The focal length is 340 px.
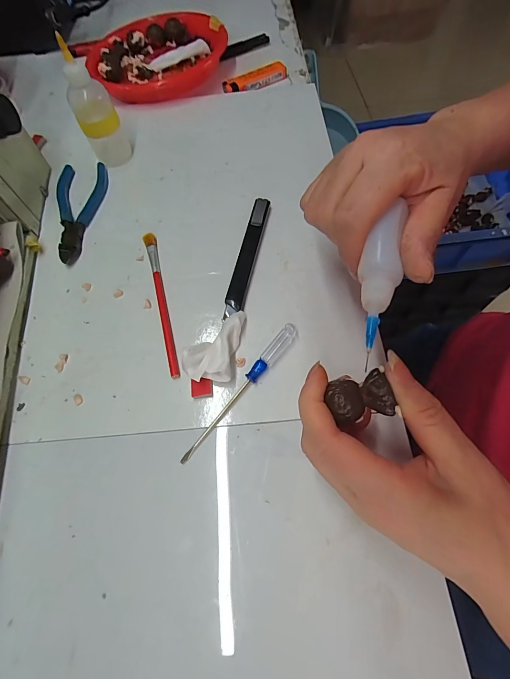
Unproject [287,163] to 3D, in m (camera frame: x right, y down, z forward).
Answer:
(0.034, -0.184, 0.352)

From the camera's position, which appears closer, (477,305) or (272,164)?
(272,164)

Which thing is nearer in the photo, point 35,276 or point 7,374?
point 7,374

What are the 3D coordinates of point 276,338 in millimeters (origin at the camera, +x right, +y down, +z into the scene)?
(16, -1, 261)

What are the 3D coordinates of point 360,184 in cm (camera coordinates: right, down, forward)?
(5.8, -8.5, 18.6)

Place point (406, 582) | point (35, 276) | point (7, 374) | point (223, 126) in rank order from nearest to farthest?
1. point (406, 582)
2. point (7, 374)
3. point (35, 276)
4. point (223, 126)

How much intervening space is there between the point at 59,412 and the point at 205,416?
11.1 cm

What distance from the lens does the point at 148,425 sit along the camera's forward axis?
0.809ft

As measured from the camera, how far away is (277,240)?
30.9 centimetres

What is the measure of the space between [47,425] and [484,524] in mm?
274

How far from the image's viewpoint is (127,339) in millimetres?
277

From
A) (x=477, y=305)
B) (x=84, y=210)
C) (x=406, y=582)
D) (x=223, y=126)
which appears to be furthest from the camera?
(x=477, y=305)

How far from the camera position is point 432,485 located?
0.16 meters

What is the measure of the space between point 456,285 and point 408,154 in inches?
29.06

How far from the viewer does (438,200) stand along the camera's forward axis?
19.1 centimetres

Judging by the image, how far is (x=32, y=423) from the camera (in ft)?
0.82

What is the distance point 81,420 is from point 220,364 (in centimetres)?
11.3

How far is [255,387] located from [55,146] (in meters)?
0.38

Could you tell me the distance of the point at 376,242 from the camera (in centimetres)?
18.5

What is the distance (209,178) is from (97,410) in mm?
251

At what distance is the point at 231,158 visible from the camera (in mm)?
359

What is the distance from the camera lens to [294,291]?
11.28 inches

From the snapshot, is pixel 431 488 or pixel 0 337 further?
pixel 0 337
